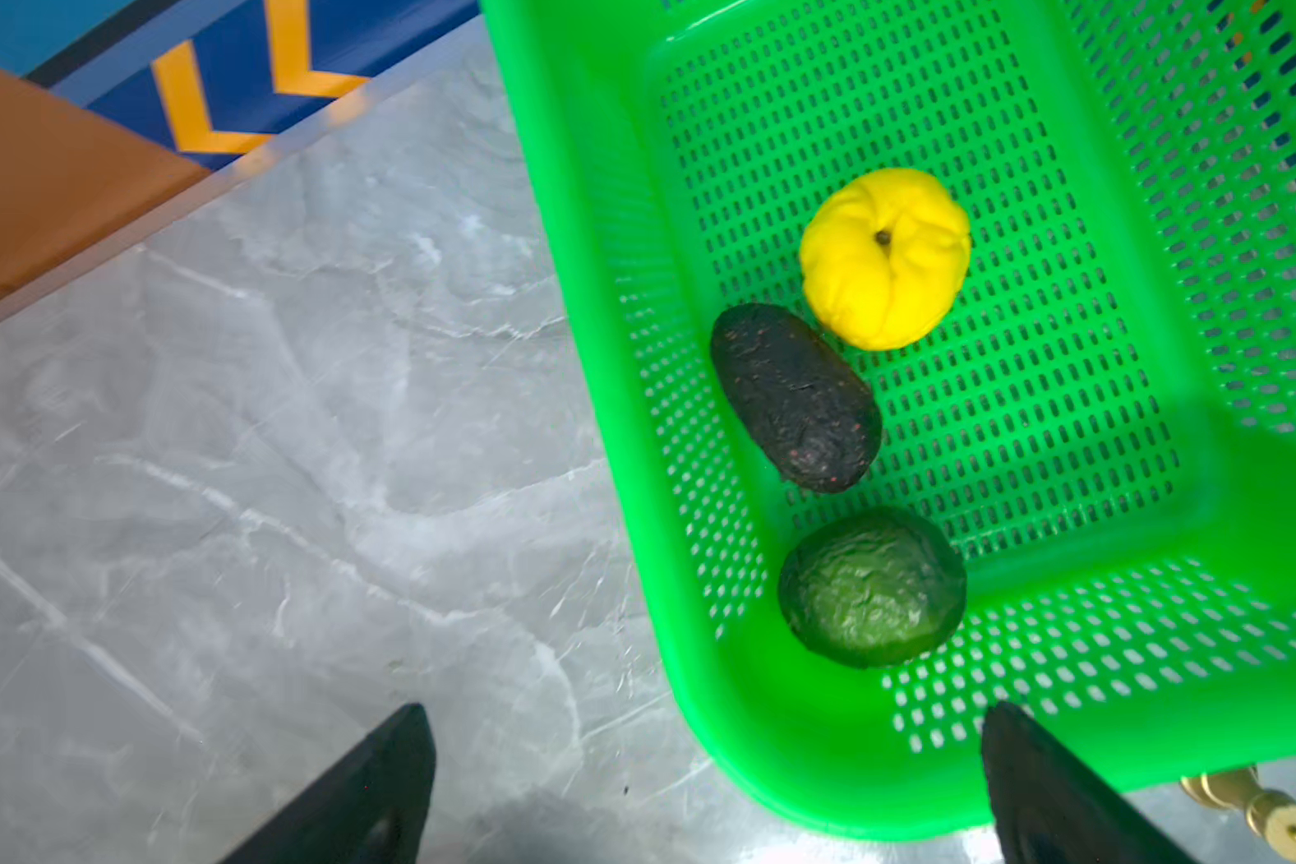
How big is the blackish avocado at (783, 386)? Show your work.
Actual size: about 8.7 cm
Endpoints: (718, 318), (865, 472)
Size in the image = sqrt((865 - 718)^2 + (472 - 318)^2) = 213 px
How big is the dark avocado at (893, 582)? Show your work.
Actual size: about 7.2 cm
Endpoints: (788, 622), (961, 557)
Size in the image = sqrt((961 - 788)^2 + (622 - 557)^2) = 185 px
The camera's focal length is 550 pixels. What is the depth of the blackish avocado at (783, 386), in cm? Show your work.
Distance = focal length * actual size / size in the image = 550 * 8.7 / 213 = 22.5 cm
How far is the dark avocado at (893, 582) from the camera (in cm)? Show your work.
Distance = focal length * actual size / size in the image = 550 * 7.2 / 185 = 21.4 cm
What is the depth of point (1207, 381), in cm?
23.5
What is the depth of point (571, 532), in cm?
30.2
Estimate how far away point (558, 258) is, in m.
0.204
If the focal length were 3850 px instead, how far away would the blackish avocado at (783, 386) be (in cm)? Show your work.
Distance = focal length * actual size / size in the image = 3850 * 8.7 / 213 = 157.3 cm
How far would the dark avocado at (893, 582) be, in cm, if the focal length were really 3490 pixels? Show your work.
Distance = focal length * actual size / size in the image = 3490 * 7.2 / 185 = 135.8 cm
